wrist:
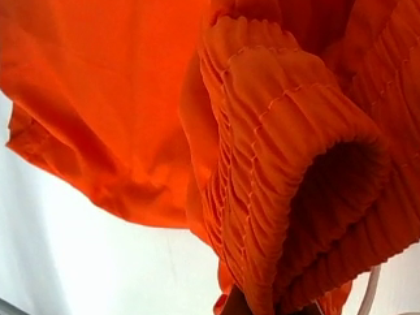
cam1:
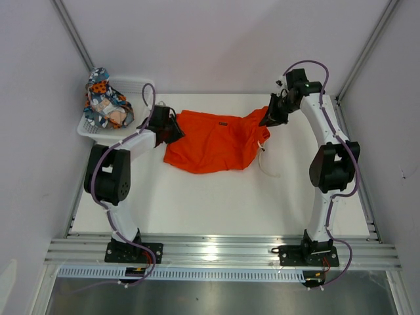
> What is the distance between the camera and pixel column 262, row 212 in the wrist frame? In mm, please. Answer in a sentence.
Pixel column 262, row 212 in the wrist frame sits about 106 mm away.
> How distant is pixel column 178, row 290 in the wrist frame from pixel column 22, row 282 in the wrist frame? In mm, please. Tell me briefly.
Estimated: 312 mm.
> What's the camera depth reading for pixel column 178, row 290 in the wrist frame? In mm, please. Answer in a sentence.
That's 488 mm.
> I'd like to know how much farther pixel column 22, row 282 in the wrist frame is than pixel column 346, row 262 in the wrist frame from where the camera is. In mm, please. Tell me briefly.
Looks like 584 mm.
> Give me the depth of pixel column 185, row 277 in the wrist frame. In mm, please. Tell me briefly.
Estimated at 474 mm.
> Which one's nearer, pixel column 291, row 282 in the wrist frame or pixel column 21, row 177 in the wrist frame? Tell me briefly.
Should be pixel column 291, row 282 in the wrist frame.
